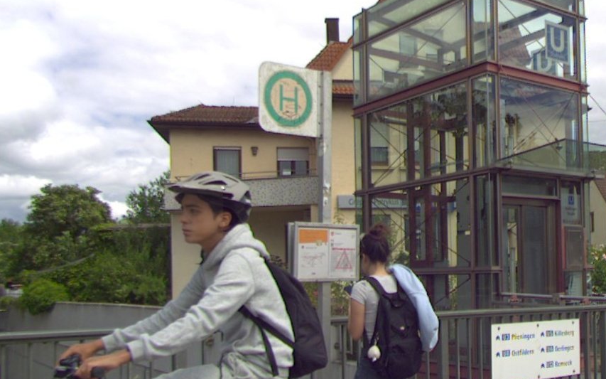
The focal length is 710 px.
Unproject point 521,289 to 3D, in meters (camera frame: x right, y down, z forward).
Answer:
(2.53, 1.10, 7.83)

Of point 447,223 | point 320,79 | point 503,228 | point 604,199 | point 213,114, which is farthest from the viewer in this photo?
point 604,199

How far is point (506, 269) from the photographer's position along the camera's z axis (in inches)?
394

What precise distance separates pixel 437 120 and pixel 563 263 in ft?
8.36

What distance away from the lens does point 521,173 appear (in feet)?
27.9

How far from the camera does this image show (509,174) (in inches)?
334

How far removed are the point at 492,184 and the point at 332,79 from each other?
428cm

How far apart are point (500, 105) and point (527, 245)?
243cm

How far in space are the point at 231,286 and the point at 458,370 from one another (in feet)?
21.9

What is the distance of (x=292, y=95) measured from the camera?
4.35m

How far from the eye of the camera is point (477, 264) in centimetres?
836

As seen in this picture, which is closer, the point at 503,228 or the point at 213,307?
the point at 213,307

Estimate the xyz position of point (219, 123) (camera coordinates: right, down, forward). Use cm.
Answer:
(-293, -229, 2700)

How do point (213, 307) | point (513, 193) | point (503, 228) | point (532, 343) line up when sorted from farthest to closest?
point (503, 228) → point (513, 193) → point (532, 343) → point (213, 307)

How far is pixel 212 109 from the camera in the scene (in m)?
29.5

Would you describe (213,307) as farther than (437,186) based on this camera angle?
No

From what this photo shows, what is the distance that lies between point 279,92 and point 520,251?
522cm

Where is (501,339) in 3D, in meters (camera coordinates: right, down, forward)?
(1.65, 1.19, 5.61)

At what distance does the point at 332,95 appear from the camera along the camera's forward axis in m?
4.47

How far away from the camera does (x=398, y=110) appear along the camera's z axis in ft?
36.7

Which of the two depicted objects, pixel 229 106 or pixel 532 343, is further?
pixel 229 106

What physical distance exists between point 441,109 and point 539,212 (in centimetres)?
224

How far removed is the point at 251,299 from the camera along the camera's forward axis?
247cm
